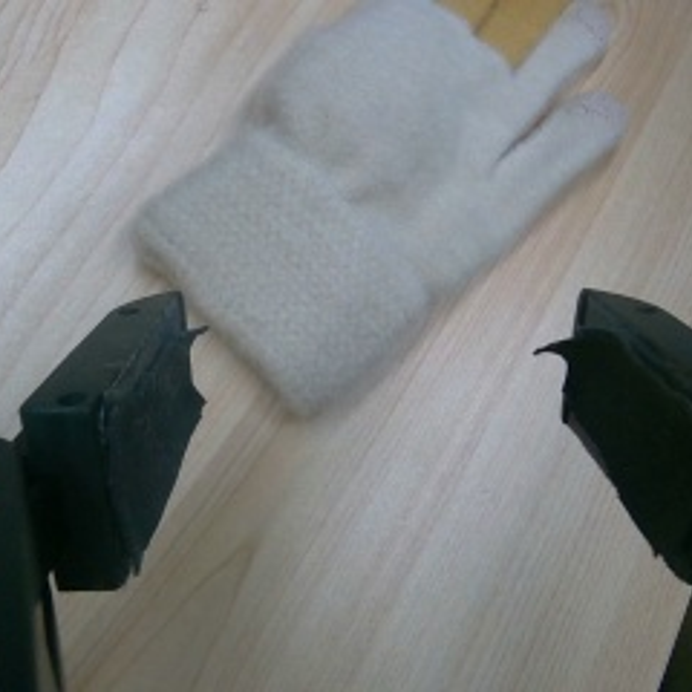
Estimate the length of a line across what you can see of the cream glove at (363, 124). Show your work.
Real size ≈ 8.9 cm
Opposite edges: (291, 51), (495, 259)
Apparent size = √((495 - 291)² + (259 - 51)²) = 291 px
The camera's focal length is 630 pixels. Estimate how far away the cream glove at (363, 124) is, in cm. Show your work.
Distance = focal length × real size / apparent size = 630 × 8.9 / 291 = 19.3 cm
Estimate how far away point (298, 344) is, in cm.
16.9
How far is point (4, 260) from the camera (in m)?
0.171
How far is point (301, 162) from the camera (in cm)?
17.6
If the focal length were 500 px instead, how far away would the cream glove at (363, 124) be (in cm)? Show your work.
Distance = focal length × real size / apparent size = 500 × 8.9 / 291 = 15.3 cm
